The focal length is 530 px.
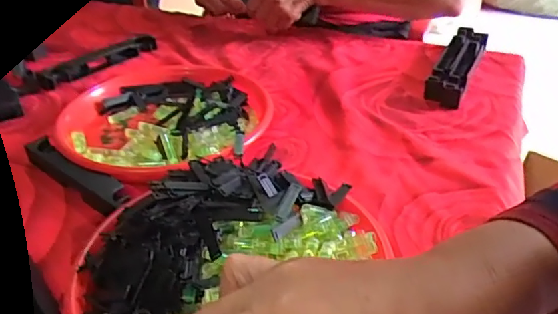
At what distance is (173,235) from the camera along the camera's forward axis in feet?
1.38

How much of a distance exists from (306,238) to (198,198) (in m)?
0.10

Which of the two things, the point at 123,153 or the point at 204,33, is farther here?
the point at 204,33

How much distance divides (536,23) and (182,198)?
264.0 centimetres

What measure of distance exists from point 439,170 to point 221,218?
254mm

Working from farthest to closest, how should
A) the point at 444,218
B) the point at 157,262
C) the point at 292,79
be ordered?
1. the point at 292,79
2. the point at 444,218
3. the point at 157,262

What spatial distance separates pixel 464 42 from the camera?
0.82 meters

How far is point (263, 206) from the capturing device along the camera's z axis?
1.493 feet

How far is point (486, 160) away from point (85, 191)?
16.86 inches

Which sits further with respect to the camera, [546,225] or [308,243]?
[308,243]

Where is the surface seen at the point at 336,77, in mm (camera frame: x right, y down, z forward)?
(80, -111, 744)

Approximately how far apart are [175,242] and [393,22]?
692 millimetres

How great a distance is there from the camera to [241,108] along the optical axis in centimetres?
65.9

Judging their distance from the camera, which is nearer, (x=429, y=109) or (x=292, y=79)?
(x=429, y=109)

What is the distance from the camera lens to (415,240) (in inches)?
19.34

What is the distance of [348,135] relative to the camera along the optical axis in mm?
627

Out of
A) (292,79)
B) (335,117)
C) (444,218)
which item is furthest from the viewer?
(292,79)

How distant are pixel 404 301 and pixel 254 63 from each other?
0.64 meters

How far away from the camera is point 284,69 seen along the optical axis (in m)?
0.78

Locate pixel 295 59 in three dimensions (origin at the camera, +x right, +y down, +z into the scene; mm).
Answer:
(25, -148, 810)

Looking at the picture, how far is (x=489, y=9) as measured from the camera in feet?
8.72

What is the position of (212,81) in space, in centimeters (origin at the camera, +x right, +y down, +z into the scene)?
(-8.9, -10.1, 71.3)

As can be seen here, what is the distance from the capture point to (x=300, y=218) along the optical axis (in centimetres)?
46.0
